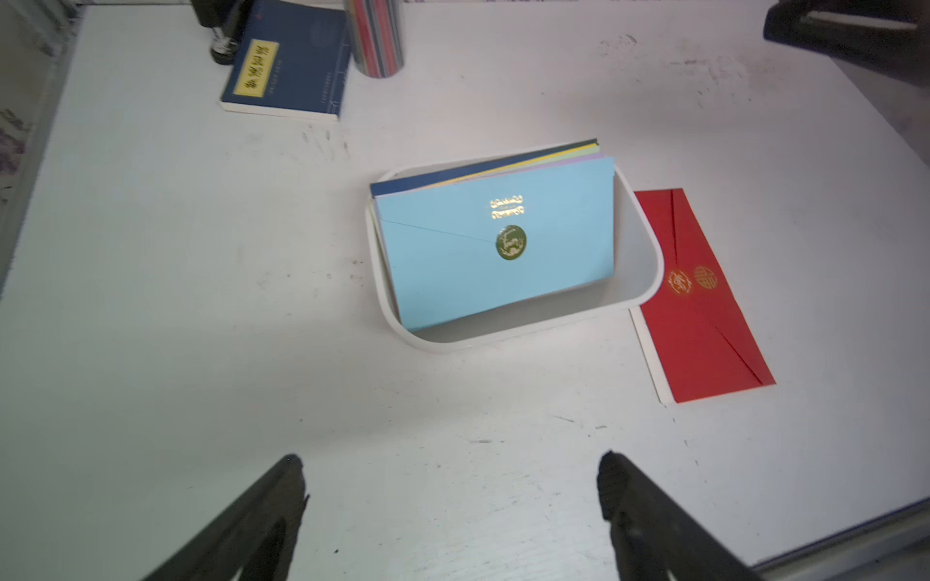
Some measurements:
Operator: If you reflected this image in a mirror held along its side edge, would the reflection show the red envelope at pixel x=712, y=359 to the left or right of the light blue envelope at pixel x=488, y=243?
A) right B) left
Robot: B
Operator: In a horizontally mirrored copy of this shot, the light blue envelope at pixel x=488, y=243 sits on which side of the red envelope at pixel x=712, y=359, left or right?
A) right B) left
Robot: A
